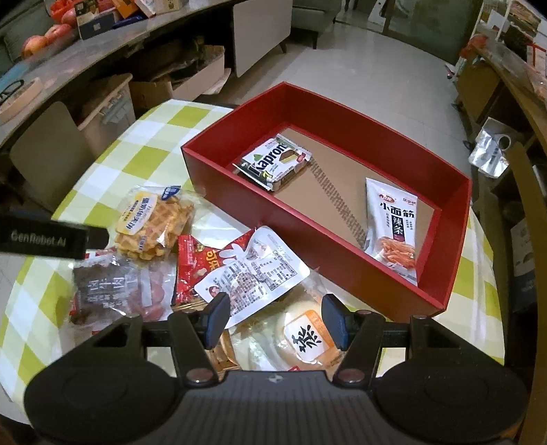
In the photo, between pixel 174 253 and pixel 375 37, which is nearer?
pixel 174 253

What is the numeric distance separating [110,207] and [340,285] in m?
0.282

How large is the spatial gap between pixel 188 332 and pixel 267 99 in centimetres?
29.8

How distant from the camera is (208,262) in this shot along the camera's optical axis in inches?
8.60

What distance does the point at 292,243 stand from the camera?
0.231 meters

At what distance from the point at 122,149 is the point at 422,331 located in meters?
0.411

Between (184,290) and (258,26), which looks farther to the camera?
(258,26)

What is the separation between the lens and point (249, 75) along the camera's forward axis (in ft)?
3.069

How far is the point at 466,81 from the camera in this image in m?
0.787

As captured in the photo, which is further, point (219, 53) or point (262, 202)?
point (219, 53)

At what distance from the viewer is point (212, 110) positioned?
0.379 meters

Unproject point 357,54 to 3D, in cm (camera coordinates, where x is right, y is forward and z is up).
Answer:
(46.8, 116.8, 95.0)

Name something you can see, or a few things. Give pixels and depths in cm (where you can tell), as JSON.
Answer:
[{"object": "red foil sachet", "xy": [192, 272], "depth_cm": 21.7}, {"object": "red rectangular cardboard box", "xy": [456, 213], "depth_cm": 22.8}, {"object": "printed nutrition table", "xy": [252, 279], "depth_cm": 20.2}, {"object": "orange window", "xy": [398, 252]}, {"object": "green-and-white Kapron wafer packet", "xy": [273, 163], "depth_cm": 29.0}]

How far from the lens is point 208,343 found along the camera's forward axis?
8.5 cm

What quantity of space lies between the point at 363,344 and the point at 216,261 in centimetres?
17.2

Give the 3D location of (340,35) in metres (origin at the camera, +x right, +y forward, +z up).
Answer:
(0.448, 1.359, 1.269)

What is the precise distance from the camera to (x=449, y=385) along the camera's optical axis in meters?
0.041

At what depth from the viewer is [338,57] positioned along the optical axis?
1.109 m
